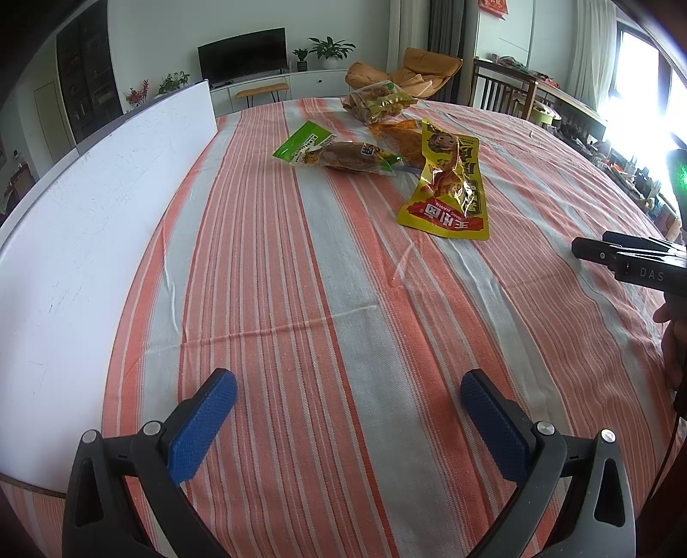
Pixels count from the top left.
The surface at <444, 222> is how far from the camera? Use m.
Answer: It's about 0.17 m away.
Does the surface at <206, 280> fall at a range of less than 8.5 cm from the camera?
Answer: no
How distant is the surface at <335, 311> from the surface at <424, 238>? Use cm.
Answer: 8 cm or so.
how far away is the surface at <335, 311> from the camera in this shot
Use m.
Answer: That's 0.13 m.
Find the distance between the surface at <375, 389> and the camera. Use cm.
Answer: Roughly 11 cm.
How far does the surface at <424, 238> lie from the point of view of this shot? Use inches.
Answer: Maybe 7 in.
